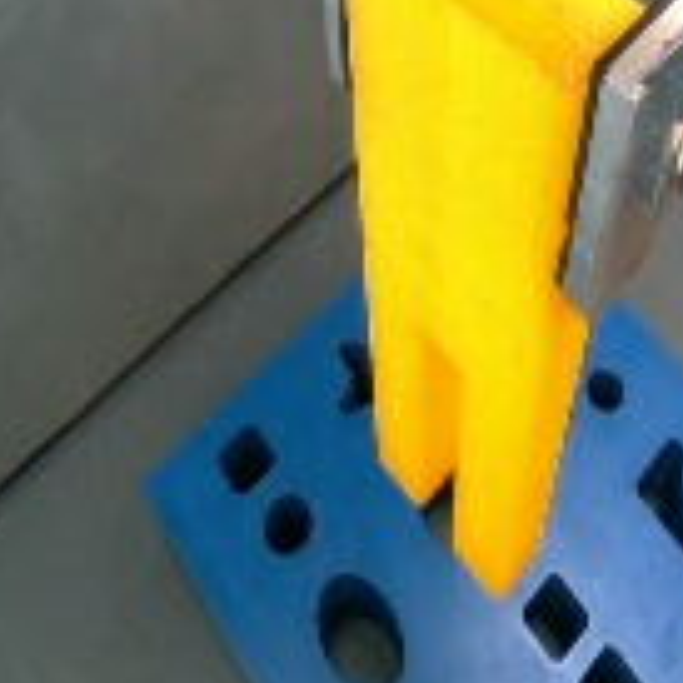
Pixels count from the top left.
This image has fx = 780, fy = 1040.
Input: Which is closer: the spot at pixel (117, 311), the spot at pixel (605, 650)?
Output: the spot at pixel (605, 650)
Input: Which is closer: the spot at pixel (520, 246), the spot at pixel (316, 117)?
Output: the spot at pixel (520, 246)
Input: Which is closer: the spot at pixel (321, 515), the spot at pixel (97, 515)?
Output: the spot at pixel (321, 515)
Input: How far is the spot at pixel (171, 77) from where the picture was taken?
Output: 0.438 m
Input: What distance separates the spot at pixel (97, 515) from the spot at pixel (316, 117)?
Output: 0.210 m
